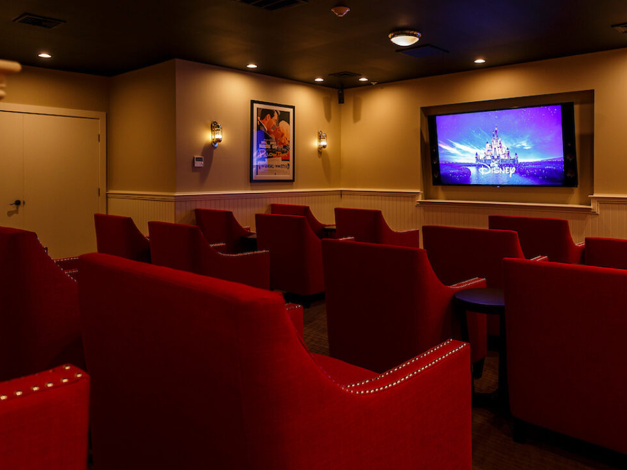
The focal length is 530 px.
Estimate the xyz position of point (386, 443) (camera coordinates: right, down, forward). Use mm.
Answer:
(208, 594, 1485)

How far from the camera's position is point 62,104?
24.3 ft

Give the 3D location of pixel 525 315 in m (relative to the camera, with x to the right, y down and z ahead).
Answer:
(0.94, 0.36, 2.28)

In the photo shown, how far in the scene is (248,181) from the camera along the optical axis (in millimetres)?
7695

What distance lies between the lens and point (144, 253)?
482cm

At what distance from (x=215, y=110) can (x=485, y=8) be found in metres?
3.80

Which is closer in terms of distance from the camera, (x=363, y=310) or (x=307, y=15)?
(x=363, y=310)

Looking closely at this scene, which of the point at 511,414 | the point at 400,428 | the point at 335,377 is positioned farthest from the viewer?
the point at 511,414

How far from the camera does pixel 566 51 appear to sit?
6370 mm

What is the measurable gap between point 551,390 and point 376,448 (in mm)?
1183

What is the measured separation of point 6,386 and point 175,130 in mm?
6259

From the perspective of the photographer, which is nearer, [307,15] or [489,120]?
[307,15]

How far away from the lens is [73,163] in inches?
298

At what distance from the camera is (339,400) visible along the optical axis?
134 centimetres

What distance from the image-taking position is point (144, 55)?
21.7 feet

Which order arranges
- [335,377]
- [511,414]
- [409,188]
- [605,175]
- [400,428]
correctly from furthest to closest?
[409,188] > [605,175] > [511,414] > [335,377] > [400,428]

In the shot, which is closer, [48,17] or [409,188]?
[48,17]

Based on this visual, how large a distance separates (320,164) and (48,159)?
13.1 feet

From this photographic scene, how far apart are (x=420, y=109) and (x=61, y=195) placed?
5.34 meters

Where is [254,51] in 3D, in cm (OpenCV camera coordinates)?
(-71, -222, 641)

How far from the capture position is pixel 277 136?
7.98 m

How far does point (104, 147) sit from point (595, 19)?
6545 mm

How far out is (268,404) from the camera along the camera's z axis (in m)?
1.18
